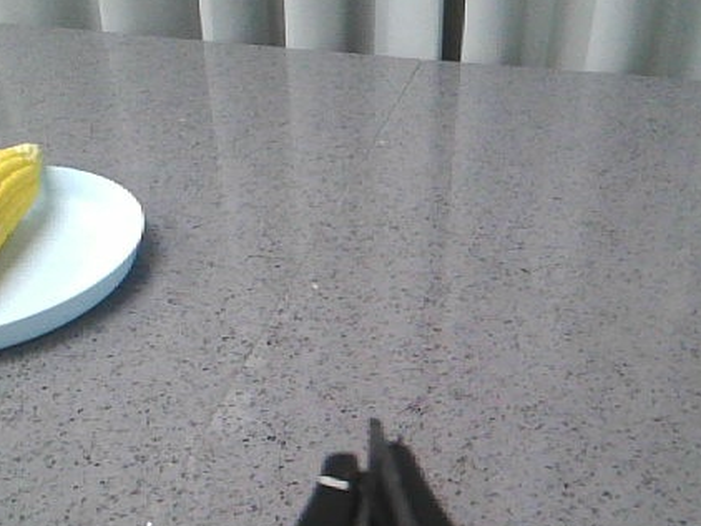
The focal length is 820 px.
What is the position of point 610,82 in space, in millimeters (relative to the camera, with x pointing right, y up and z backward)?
(228, 158, -725)

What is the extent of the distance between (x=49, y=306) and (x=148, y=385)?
6.5cm

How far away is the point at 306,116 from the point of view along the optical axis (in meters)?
0.65

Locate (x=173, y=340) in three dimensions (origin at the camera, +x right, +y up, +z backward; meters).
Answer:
(-0.087, -0.038, -0.400)

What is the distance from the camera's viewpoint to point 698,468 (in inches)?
12.90

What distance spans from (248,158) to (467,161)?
15.6 cm

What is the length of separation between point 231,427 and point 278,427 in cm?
2.0

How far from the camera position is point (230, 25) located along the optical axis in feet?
2.71

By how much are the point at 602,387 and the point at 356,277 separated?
145 mm

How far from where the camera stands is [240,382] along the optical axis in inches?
14.67

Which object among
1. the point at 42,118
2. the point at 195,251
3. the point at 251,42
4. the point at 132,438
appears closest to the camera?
the point at 132,438

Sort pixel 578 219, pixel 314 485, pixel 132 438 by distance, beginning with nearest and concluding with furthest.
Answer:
pixel 314 485 → pixel 132 438 → pixel 578 219

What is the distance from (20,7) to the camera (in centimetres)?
87.0

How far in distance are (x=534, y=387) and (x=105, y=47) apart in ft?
1.97

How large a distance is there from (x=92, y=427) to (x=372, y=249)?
0.632 feet

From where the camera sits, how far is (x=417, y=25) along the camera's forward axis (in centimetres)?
77.7

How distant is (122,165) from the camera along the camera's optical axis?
1.891ft

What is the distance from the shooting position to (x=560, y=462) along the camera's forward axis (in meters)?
0.33

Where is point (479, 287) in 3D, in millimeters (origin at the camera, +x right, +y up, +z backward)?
(70, -13, -440)

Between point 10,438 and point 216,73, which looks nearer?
point 10,438

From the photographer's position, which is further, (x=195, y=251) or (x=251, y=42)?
(x=251, y=42)

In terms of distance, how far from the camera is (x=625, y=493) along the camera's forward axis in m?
0.32

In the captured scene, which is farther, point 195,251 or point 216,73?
point 216,73
